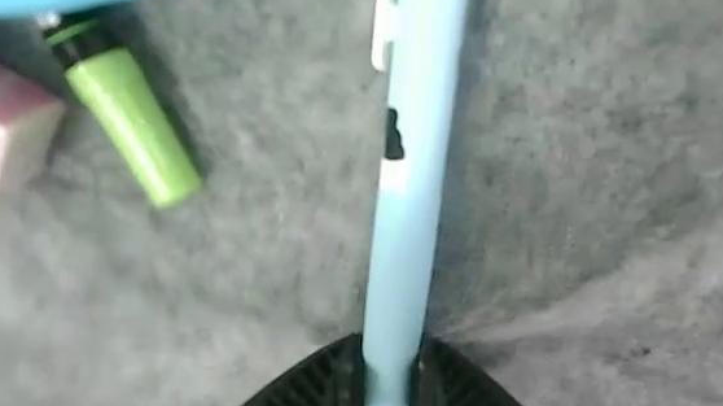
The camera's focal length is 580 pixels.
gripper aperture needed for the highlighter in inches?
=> 0.4 inches
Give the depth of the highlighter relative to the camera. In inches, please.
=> 4.0 inches
